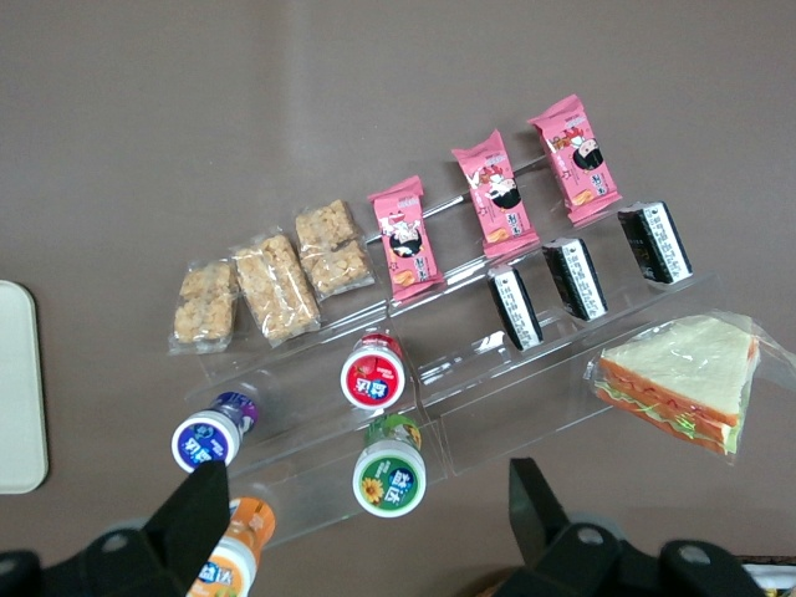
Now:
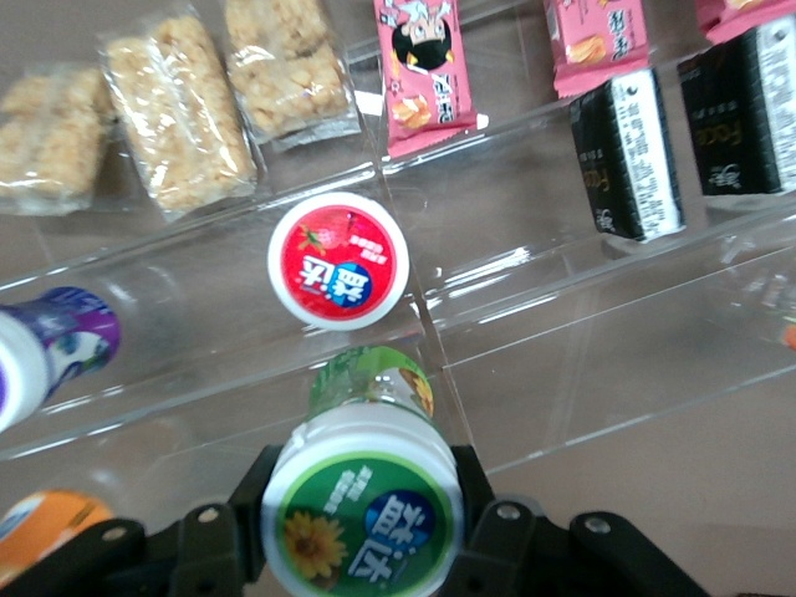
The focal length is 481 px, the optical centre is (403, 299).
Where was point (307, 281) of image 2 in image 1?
[359, 389]
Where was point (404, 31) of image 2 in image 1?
[396, 237]
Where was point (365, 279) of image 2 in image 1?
[385, 386]
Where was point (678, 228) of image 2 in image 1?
[539, 342]
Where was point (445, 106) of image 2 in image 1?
[422, 273]
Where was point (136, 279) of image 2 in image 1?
[251, 376]
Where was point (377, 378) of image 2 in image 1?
[393, 429]
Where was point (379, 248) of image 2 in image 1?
[390, 372]
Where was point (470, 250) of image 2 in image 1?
[450, 342]
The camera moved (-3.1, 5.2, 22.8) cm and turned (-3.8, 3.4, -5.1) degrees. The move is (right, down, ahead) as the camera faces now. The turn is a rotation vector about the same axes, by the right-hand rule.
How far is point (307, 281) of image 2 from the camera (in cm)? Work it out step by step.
Match in image 1: (359, 389)
Lens distortion: small
Without the rotation = (359, 389) rotated by (3.8, -3.4, 5.1) degrees = (324, 351)
Shift in y = 351 - 281 = 70 px
Pixels from centre = 351 - 299 = 52 px
Depth = (focal length * move down - pixels from centre * move ahead) / shift = (481 * 5.2 - 52 * 22.8) / 70 = (2501.2 - 1185.6) / 70 = 1315.6 / 70 = 18.8 cm
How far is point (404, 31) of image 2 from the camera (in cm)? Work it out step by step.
Match in image 1: (396, 237)
Lens distortion: small
Without the rotation = (396, 237) rotated by (3.8, -3.4, 5.1) degrees = (374, 202)
Shift in y = 202 - 31 = 171 px
Pixels from centre = 202 - 299 = -97 px
Depth = (focal length * move down - pixels from centre * move ahead) / shift = (481 * 5.2 - (-97) * 22.8) / 171 = (2501.2 - (-2211.6)) / 171 = 4712.8 / 171 = 27.6 cm
